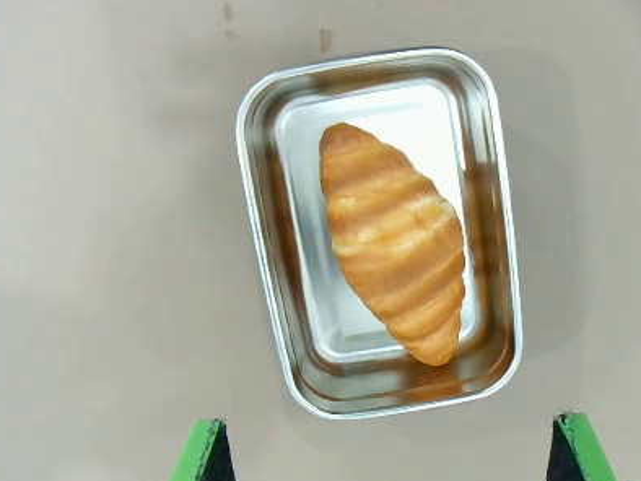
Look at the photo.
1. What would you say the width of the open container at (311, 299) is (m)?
0.134 m.
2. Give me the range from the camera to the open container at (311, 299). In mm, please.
350 mm.
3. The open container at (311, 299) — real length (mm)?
196 mm.
